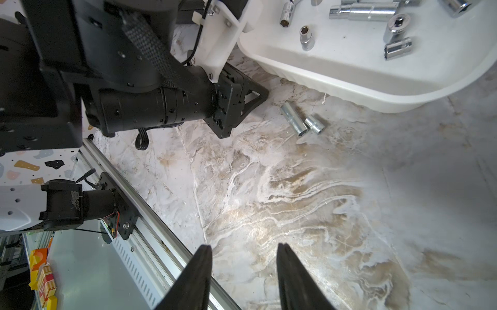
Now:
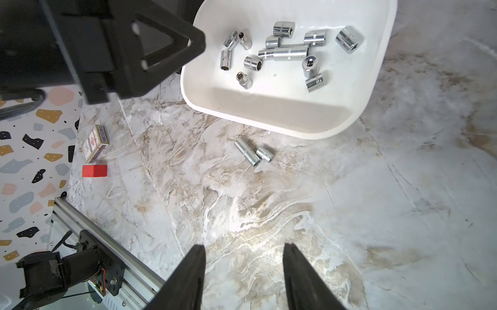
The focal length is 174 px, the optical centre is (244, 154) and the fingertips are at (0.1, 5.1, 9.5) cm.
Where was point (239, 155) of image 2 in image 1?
[282, 122]
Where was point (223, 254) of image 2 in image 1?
[244, 222]
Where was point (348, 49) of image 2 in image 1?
[453, 11]
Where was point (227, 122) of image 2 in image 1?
[275, 85]
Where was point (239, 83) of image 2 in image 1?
[299, 40]
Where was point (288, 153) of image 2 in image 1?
[343, 128]
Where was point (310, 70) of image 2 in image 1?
[396, 31]
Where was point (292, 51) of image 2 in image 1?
[376, 8]
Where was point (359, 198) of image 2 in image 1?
[426, 192]
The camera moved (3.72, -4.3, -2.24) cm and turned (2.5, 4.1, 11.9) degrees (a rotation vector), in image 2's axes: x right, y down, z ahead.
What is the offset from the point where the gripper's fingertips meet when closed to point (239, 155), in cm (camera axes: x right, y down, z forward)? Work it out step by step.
Same point in image 1: (282, 122)
Lens distortion: small, but non-square pixels can throw off triangulation
Depth by eye ≈ 28.7 cm
Right of the camera = (x - centre x) × depth / focal length = (239 - 244) × 28.7 / 174 = -0.8 cm
Down from the camera = (y - centre y) × depth / focal length = (155 - 154) × 28.7 / 174 = 0.2 cm
Offset = (right, down, depth) - fingertips = (-0.8, 0.2, 28.7) - (0.1, 5.1, 9.5) = (-0.9, -4.9, 19.2) cm
If I closed now, would that point be between the fingertips? no
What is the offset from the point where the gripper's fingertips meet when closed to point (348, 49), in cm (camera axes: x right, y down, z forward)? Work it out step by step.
Same point in image 1: (453, 11)
Lens distortion: small
With the camera's turn undone = (453, 11) rotated by (-2.5, -4.1, -11.9) degrees = (390, -2)
Shift in y = -2 - 49 = -51 px
Pixels from centre = -2 - 154 = -156 px
Depth = (focal length × move down - pixels from centre × move ahead) / shift = (174 × (-4.3) - (-156) × (-2.24)) / (-51) = (-748.2 - 349.44) / (-51) = -1097.64 / (-51) = 21.5 cm
Right of the camera ≈ 12.7 cm
Down from the camera ≈ -12.0 cm
Offset = (right, down, depth) - fingertips = (12.7, -12.0, 21.5) - (0.1, 5.1, 9.5) = (12.6, -17.1, 12.0) cm
If I closed now, would that point be between the fingertips? no
